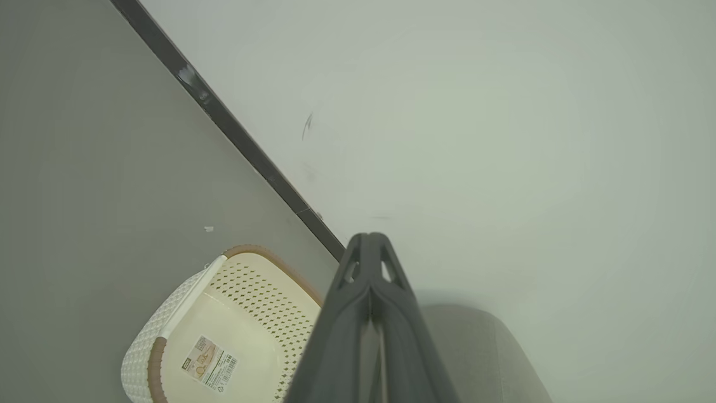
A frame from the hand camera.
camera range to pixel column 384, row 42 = 49.6 centimeters
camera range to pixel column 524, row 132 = 53.3 centimeters
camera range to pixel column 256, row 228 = 66.5 centimeters
